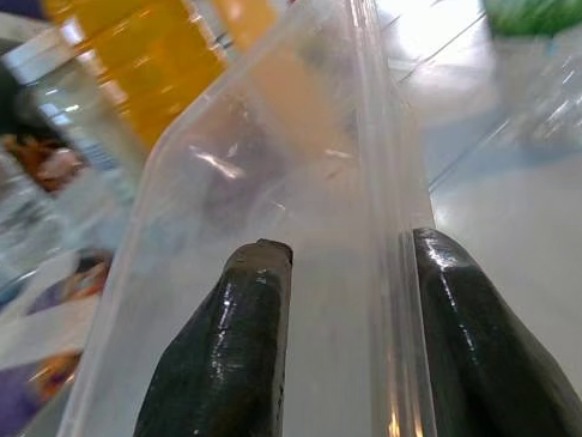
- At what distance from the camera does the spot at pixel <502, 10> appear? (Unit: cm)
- 17.6 cm
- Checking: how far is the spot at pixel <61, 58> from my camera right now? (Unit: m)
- 0.281 m
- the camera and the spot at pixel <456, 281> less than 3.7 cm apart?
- no
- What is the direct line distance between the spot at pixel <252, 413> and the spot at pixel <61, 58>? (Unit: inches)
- 11.1 in
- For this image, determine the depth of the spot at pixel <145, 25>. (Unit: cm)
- 22.8 cm
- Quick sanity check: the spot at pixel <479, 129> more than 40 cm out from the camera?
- no
